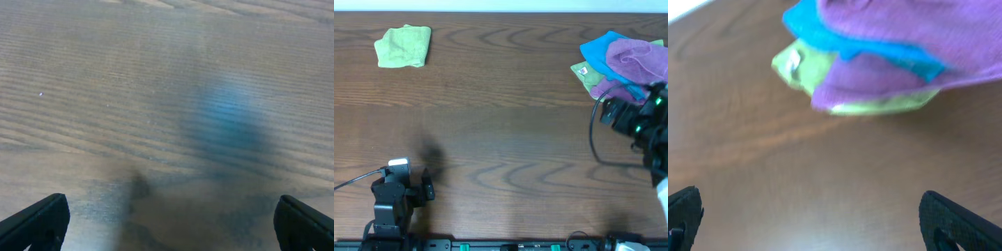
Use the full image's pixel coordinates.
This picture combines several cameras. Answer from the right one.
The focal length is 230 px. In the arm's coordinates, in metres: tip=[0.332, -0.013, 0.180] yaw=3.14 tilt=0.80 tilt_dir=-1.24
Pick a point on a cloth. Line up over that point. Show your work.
Cloth: pixel (922, 28)
Spot straight below the gripper: (860, 201)
Gap right in the picture ~ 0.086 m
Gap up in the picture ~ 0.183 m
Picture right, in the arm's axes = (cos(yaw), sin(yaw)) = (cos(3.14), sin(3.14)) = (-1.000, 0.002)
Picture up, in the arm's axes = (-sin(yaw), cos(yaw)) = (-0.002, -1.000)
Move = gap right * picture right + gap up * picture up = 0.086 * (-1.000, 0.002) + 0.183 * (-0.002, -1.000) = (-0.086, -0.183) m
New position = tip + move = (0.332, -0.013) + (-0.086, -0.183) = (0.246, -0.196) m
Length of the move = sqrt((-0.086)**2 + (-0.183)**2) = 0.202 m
Lined up before moving (within 0.02 m)? 0.202 >= 0.02, so no
